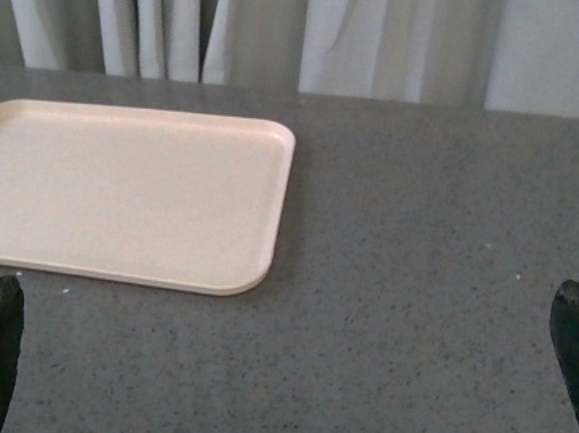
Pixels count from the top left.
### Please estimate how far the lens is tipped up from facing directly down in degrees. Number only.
52

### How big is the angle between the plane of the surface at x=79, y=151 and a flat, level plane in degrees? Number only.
0

